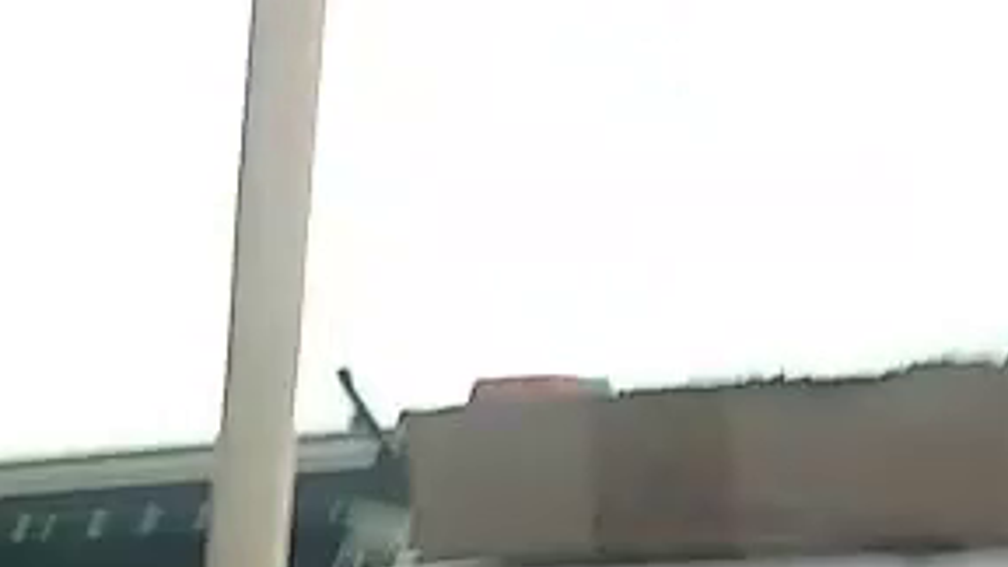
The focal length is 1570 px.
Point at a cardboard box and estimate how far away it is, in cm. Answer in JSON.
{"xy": [922, 460], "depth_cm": 43.1}
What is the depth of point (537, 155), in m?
0.753
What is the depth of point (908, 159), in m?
0.688
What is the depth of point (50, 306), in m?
0.879
